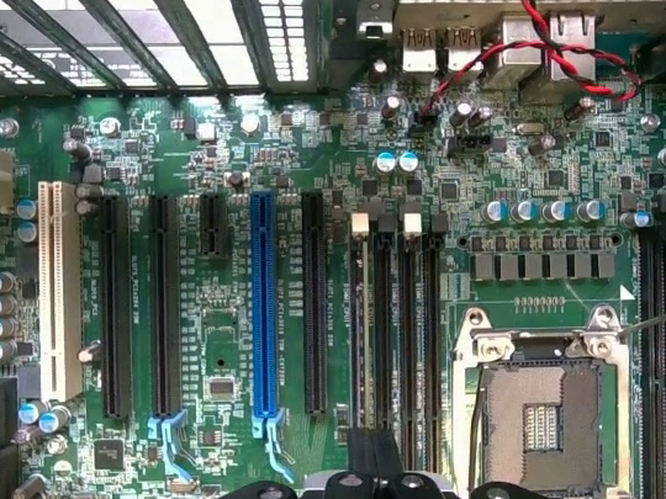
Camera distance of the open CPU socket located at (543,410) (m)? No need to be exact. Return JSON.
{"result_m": 0.20}
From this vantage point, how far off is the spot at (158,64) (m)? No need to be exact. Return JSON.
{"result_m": 0.18}
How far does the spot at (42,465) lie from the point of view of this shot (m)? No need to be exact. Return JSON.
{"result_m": 0.20}
